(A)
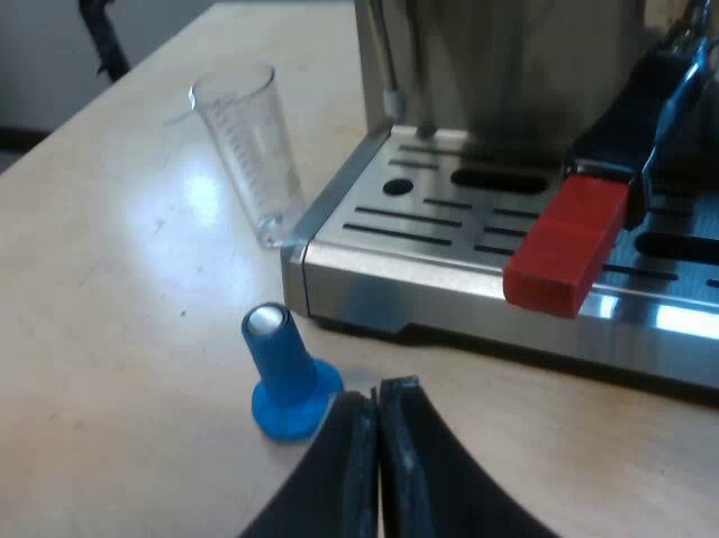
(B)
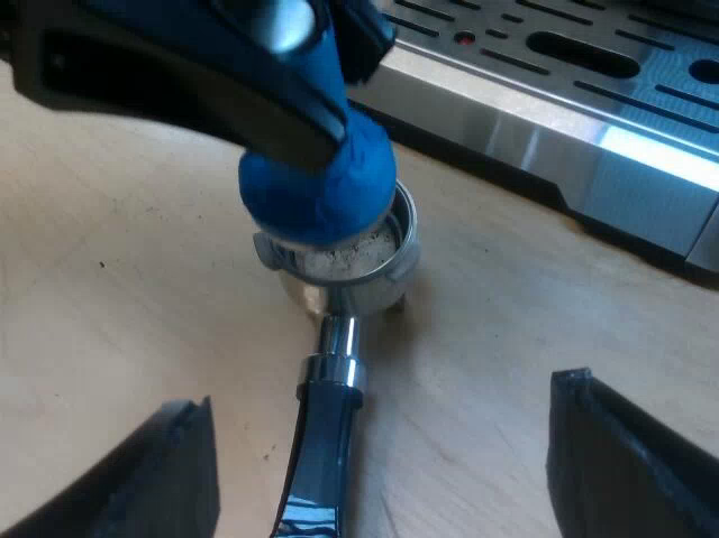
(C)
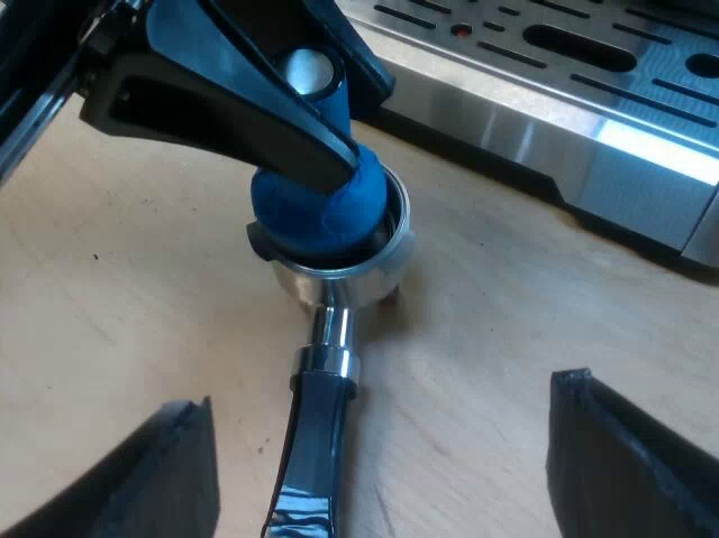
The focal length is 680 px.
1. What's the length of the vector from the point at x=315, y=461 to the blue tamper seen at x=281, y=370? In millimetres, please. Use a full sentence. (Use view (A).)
The point at x=315, y=461 and the blue tamper seen at x=281, y=370 sit about 254 mm from each other.
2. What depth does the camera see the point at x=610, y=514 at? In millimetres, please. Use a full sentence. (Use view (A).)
The depth of the point at x=610, y=514 is 302 mm.
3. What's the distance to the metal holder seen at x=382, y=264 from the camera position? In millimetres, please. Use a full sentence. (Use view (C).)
The estimated depth of the metal holder seen at x=382, y=264 from the camera is 251 mm.
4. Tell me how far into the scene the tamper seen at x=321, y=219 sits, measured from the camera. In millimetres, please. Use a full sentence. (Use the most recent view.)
The tamper seen at x=321, y=219 has a depth from the camera of 234 mm.
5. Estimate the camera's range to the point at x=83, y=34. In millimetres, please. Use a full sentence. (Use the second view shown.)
The distance from the camera to the point at x=83, y=34 is 141 mm.
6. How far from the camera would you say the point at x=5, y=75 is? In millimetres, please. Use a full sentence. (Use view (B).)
The picture puts the point at x=5, y=75 at a depth of 442 mm.
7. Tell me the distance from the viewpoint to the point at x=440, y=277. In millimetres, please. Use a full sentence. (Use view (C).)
The range from the camera to the point at x=440, y=277 is 324 mm.
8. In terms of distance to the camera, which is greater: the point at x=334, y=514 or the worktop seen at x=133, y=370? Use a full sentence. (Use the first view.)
Comparing the point at x=334, y=514 with the worktop seen at x=133, y=370, the object at greater depth is the worktop seen at x=133, y=370.
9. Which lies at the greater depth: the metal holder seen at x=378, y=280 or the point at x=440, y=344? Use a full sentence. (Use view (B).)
Seen from the camera, of the metal holder seen at x=378, y=280 and the point at x=440, y=344 the further one is the point at x=440, y=344.
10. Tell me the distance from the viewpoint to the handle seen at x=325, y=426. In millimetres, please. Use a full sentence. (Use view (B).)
Relative to the camera, the handle seen at x=325, y=426 sits at a depth of 247 mm.
